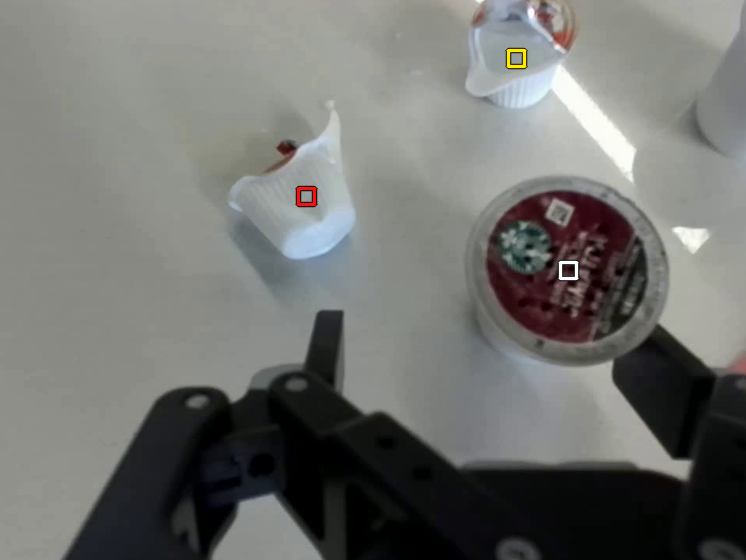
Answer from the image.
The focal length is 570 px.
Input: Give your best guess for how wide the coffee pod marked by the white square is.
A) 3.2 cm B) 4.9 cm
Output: B) 4.9 cm
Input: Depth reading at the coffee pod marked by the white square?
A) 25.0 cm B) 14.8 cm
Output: B) 14.8 cm
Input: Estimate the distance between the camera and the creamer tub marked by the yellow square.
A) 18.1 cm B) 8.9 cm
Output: A) 18.1 cm
